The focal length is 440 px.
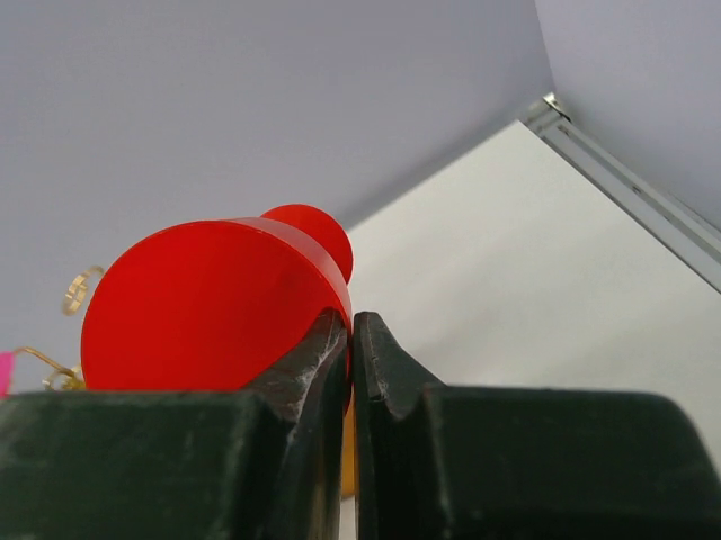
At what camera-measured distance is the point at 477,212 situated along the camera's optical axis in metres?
0.654

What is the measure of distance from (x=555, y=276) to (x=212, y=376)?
0.490 meters

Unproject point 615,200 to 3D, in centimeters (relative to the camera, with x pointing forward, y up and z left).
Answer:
(57.0, 8.6, -33.6)

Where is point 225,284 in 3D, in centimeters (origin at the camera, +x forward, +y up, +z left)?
(13.7, -0.5, 4.1)

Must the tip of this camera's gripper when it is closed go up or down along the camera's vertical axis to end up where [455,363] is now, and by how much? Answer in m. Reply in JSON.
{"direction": "down", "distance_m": 0.101}

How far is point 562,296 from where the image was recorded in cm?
52.1

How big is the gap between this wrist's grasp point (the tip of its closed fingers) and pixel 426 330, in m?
0.455

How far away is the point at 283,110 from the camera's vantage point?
0.632 meters

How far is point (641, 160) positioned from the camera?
570mm

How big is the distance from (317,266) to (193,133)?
22.21 inches

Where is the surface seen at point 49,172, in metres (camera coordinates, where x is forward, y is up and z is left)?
(0.605, 0.130, 0.427)

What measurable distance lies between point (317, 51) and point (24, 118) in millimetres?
380

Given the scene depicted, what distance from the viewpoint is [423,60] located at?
63.2cm

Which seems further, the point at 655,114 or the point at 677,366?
the point at 655,114

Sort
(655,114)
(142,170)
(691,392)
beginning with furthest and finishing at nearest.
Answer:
(142,170) > (655,114) > (691,392)

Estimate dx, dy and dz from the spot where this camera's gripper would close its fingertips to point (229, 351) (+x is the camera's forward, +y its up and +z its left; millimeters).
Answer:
(-8, -9, 39)

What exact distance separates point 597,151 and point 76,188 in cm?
75.1

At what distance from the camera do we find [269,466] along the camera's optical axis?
0.036m

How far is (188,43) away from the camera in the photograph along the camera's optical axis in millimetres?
538

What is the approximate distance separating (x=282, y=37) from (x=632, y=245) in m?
0.500

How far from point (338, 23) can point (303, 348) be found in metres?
0.569

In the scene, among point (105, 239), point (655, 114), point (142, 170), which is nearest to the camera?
point (655, 114)

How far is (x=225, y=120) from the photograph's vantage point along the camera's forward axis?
2.037 feet

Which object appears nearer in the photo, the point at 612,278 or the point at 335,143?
the point at 612,278

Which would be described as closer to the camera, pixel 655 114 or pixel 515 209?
pixel 655 114

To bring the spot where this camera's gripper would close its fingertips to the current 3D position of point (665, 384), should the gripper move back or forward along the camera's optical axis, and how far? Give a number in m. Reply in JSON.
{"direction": "forward", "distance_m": 0.273}

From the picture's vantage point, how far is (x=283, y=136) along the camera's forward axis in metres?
0.661
